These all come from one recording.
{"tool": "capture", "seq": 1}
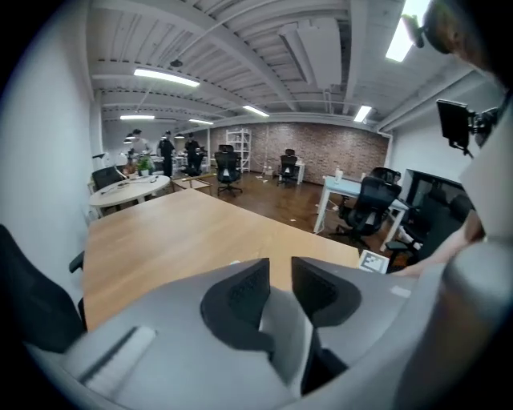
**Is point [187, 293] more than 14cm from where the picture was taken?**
Nope

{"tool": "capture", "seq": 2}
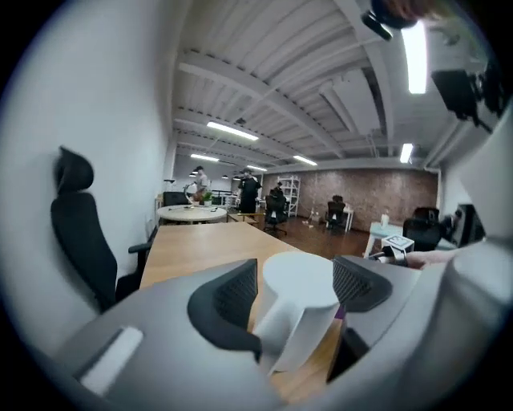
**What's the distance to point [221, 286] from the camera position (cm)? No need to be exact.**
7cm

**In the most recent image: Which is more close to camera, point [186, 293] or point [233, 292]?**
Point [186, 293]

